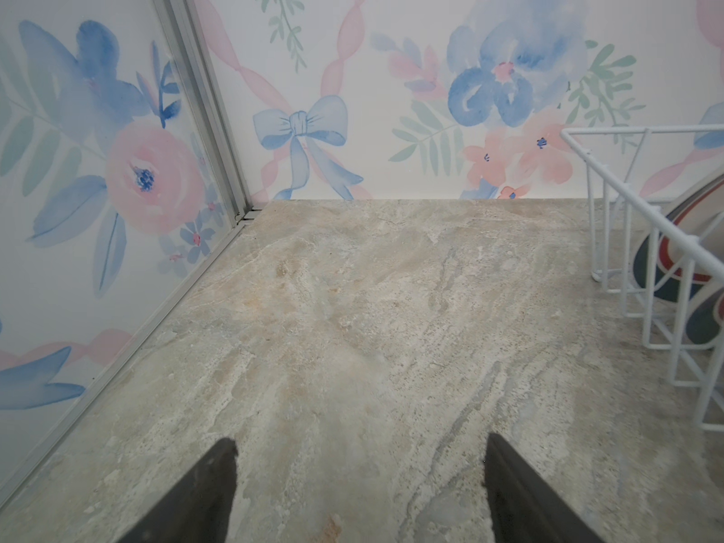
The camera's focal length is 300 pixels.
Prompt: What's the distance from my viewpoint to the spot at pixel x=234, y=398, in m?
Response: 0.218 m

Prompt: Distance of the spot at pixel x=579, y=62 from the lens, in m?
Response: 0.362 m

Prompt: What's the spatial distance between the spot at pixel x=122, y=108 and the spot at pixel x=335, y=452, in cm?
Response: 38.5 cm

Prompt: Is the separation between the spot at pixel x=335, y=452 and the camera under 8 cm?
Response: No

